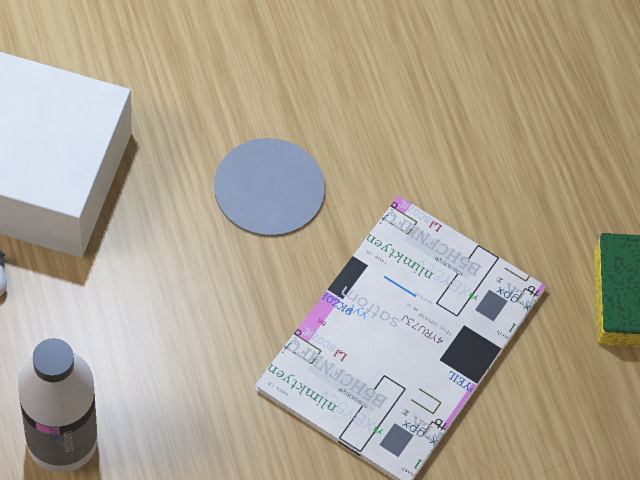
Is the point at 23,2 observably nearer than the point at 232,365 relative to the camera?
No

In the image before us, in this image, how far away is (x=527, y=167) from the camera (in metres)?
1.763

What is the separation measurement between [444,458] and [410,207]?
0.750ft

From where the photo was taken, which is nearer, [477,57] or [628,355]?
[628,355]

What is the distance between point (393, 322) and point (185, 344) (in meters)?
0.174

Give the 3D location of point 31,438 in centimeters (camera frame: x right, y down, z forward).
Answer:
(-22.5, 15.4, 155.8)

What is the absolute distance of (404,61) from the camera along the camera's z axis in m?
1.806

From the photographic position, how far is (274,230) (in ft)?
5.612

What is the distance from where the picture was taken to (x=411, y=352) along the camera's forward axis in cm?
166.0

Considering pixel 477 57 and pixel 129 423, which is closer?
pixel 129 423

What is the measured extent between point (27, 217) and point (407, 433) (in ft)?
1.179

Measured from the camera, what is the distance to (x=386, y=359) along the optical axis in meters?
1.656

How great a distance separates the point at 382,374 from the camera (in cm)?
164.9

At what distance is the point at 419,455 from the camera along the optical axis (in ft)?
5.308

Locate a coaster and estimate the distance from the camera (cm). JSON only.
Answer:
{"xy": [269, 187], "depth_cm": 173.0}

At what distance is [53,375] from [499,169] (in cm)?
48.8

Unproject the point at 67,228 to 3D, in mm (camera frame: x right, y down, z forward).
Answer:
(-208, -9, 1648)

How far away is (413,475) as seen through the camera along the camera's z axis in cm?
160.9
